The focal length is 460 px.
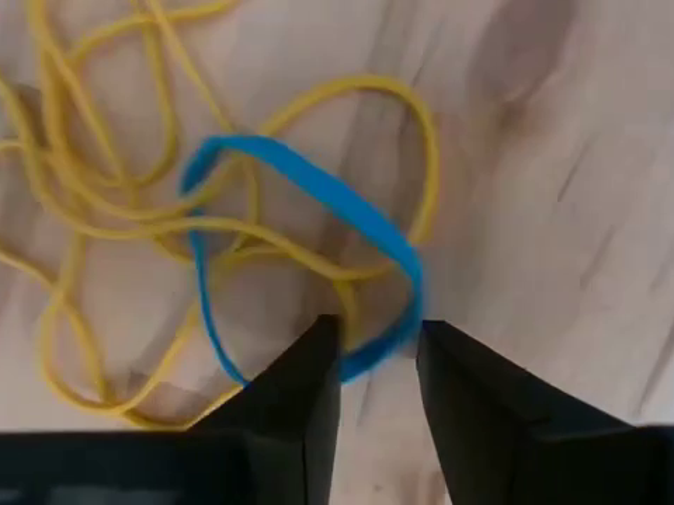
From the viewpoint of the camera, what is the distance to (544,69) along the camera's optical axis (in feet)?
0.303

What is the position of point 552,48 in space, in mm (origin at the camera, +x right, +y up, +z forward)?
(44, 41, 92)

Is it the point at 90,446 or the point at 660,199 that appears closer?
the point at 90,446

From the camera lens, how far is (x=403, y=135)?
9.8 centimetres

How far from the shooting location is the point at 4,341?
0.395 ft

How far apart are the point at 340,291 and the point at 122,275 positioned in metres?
0.054

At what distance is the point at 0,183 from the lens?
112 millimetres

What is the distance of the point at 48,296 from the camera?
11.7 centimetres

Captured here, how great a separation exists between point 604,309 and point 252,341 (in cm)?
8.1

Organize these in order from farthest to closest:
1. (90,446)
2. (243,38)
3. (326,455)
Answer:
(243,38) > (326,455) > (90,446)

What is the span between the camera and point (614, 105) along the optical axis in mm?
92

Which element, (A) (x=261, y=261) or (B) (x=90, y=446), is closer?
(B) (x=90, y=446)

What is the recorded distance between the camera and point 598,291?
0.324 feet

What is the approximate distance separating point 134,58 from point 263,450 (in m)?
0.096

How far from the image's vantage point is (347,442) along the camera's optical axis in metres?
0.113

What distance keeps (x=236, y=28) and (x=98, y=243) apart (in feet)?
0.199

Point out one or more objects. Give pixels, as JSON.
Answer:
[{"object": "blue band", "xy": [313, 183]}]

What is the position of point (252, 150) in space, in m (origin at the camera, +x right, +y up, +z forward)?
(-0.019, 0.023, 0.102)
